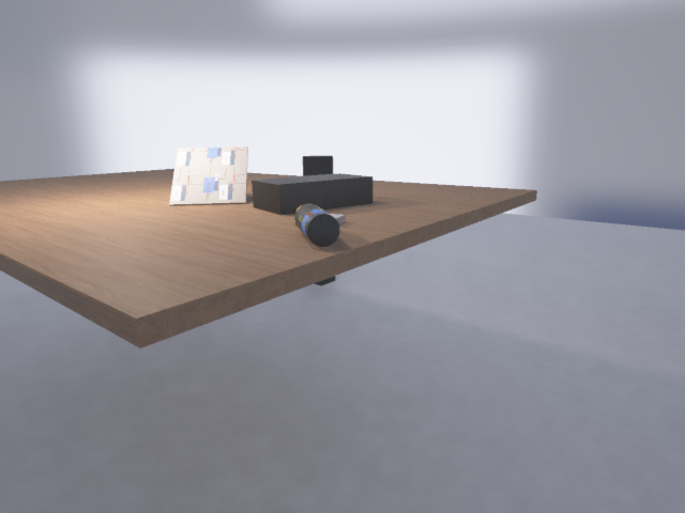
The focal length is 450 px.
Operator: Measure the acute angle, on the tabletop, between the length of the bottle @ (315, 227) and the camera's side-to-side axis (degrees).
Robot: 75
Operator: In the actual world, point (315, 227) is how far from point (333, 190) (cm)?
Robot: 36.0
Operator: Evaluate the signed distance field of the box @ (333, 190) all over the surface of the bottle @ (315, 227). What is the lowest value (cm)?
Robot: 14.0
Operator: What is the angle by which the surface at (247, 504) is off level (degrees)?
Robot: 0
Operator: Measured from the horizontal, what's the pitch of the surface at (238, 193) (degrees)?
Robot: 44
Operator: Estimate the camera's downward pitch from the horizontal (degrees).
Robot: 15
